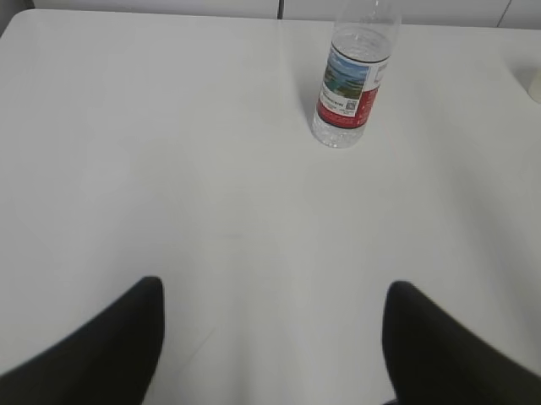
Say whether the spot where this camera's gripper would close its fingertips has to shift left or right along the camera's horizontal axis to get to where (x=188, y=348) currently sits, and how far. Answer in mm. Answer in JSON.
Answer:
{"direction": "left", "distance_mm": 66}

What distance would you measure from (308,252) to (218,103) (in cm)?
23.5

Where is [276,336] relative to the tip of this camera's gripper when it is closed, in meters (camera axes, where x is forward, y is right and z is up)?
(0.214, 0.002, -0.083)

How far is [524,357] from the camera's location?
0.339 metres

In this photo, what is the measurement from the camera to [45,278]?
13.59 inches

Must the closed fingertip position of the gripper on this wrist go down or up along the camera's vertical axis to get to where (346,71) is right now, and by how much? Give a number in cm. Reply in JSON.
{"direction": "up", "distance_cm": 15.1}

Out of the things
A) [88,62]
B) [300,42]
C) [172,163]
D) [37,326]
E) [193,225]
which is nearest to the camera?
[37,326]

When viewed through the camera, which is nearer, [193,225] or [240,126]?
[193,225]

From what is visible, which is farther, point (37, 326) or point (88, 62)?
point (88, 62)

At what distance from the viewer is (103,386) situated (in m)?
0.080

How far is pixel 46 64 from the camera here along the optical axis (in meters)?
0.534

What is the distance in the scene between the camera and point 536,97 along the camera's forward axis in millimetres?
583

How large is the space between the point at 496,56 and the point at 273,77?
367 mm

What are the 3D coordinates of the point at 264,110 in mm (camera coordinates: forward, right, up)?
(519, -8, 97)

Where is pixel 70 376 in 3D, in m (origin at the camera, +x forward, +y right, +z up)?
(0.071, -0.034, -0.032)

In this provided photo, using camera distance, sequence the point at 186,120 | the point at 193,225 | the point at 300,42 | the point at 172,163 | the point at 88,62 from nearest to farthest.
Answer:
the point at 193,225 < the point at 172,163 < the point at 186,120 < the point at 88,62 < the point at 300,42

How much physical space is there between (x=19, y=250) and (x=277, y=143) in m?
0.275

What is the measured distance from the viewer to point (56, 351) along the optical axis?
8.0 cm

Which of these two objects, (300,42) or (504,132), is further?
(300,42)

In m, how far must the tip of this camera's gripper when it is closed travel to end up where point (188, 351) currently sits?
0.229

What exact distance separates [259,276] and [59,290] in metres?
0.163

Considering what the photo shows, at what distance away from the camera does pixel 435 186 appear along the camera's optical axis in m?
0.460

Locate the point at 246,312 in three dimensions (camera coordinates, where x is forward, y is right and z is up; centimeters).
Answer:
(34.4, -2.0, -10.3)

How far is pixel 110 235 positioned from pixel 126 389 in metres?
0.307

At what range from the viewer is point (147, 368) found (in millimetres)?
106

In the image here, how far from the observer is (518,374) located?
0.247ft

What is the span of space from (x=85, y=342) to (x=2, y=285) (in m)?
0.316
